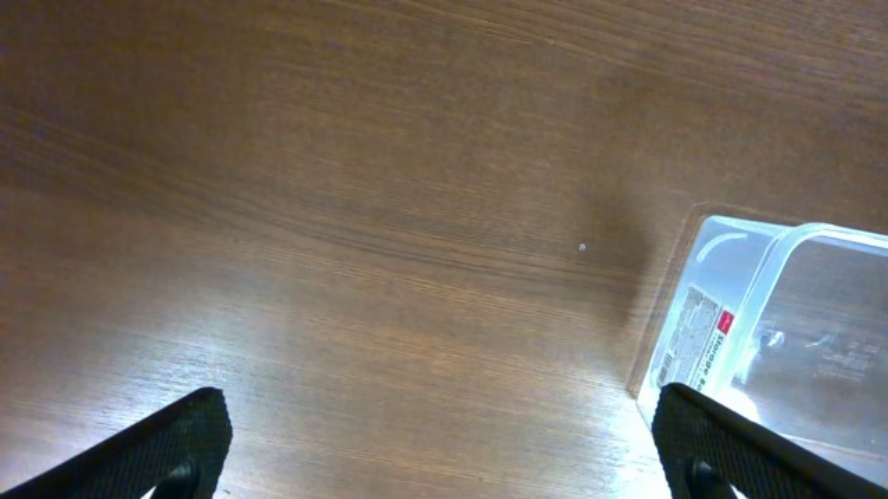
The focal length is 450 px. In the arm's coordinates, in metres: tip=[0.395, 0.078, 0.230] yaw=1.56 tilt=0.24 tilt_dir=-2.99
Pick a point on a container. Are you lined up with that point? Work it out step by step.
Container: at (769, 330)
Going straight down, the gripper lands at: (457, 225)
Gap right in the picture: about 0.242 m
Gap up in the picture: about -0.076 m
Picture right, in the arm's axes = (cos(yaw), sin(yaw)) = (cos(1.56), sin(1.56)) = (0.011, 1.000)
Picture up, in the arm's axes = (-sin(yaw), cos(yaw)) = (-1.000, 0.011)
Move = gap right * picture right + gap up * picture up = 0.242 * (0.011, 1.000) + (-0.076) * (-1.000, 0.011) = (0.079, 0.241) m
Goal = tip + move = (0.395, 0.078) + (0.079, 0.241) = (0.474, 0.319) m
Length of the move = sqrt(0.079^2 + 0.241^2) = 0.254 m
Lined up (within 0.02 m)? 0.254 >= 0.02, so no
